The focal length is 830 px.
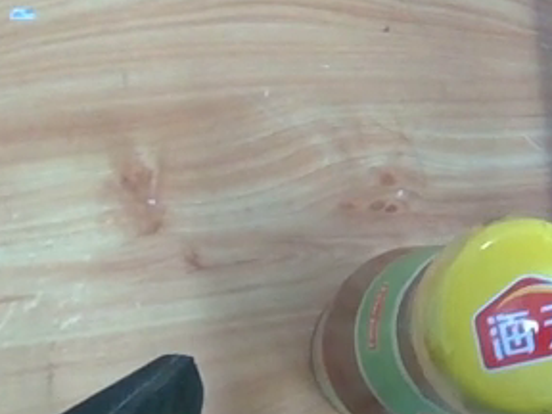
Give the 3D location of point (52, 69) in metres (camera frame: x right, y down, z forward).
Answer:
(-0.080, -0.049, 0.326)

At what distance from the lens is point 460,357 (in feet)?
0.387

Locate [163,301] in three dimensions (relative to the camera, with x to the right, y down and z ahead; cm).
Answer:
(-3.9, 3.5, 30.9)

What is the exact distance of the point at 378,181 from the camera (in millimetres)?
318

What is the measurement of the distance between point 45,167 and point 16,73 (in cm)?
3.7

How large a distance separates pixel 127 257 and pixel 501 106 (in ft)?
0.506

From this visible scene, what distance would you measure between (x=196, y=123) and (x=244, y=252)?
5.2 centimetres

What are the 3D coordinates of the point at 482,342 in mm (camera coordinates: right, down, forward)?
(30, 20, 117)

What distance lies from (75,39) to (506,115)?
0.166 meters

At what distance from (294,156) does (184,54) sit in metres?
0.056

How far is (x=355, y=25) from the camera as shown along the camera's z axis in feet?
1.083

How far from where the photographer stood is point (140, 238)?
31.3 centimetres

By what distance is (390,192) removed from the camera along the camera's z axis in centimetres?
31.7

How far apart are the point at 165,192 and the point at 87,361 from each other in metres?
0.067

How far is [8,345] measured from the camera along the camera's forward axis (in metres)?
0.306

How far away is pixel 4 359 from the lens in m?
0.305

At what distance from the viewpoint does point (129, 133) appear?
1.055ft

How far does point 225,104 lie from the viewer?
0.324 m
